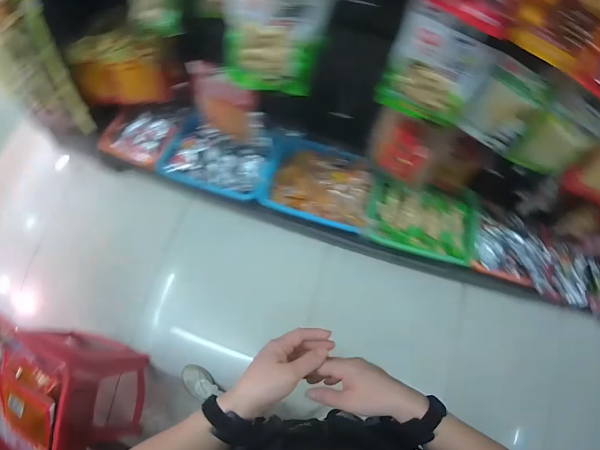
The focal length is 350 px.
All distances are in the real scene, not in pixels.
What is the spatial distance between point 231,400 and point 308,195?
92.0cm

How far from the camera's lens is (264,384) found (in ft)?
1.089

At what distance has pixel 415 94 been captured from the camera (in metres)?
0.656

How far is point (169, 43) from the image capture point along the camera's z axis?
0.888m

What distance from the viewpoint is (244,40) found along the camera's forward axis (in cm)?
62.2

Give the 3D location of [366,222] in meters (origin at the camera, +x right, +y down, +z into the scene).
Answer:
(0.215, -0.006, 1.128)

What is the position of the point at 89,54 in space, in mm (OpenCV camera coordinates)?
(-606, -450, 771)

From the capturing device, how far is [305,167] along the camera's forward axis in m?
1.213

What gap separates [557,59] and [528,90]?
117mm

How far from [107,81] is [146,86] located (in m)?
0.141

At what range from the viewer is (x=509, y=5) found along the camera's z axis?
394 mm

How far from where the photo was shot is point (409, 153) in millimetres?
890

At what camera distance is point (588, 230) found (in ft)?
3.084

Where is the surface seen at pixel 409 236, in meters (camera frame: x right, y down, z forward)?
(0.369, 0.044, 1.160)

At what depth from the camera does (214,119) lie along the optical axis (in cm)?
93.7
